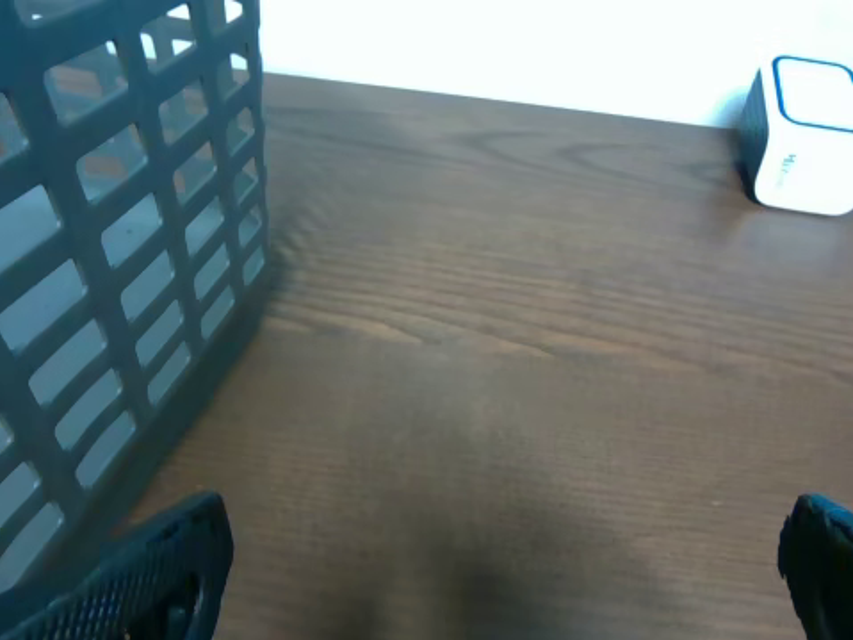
[request] How much lateral travel brings the tool tip in line with the basket near [100, 216]?
[reply] Left 11.3 cm
[request] How far is the basket near [100, 216] beyond where the jaws currently end, along the gripper axis?
[reply] Approximately 8.7 cm
[request] Estimate the vertical offset, in the gripper frame, from the end-effector axis to the basket near [100, 216].
[reply] Up 2.8 cm
